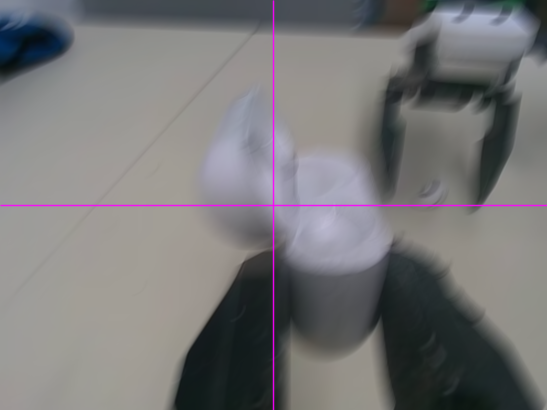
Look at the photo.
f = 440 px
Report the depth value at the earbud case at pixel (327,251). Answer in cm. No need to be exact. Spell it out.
eight centimetres

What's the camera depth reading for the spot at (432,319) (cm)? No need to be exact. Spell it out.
six centimetres

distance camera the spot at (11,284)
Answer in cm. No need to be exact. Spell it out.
twenty-seven centimetres

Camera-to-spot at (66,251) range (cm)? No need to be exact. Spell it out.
twenty-nine centimetres

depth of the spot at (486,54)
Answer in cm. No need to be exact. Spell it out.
twenty-three centimetres

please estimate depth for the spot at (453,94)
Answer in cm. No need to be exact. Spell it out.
twenty-eight centimetres

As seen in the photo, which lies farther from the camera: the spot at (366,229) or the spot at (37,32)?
the spot at (37,32)

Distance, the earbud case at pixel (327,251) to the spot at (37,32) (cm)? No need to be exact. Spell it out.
sixty-four centimetres

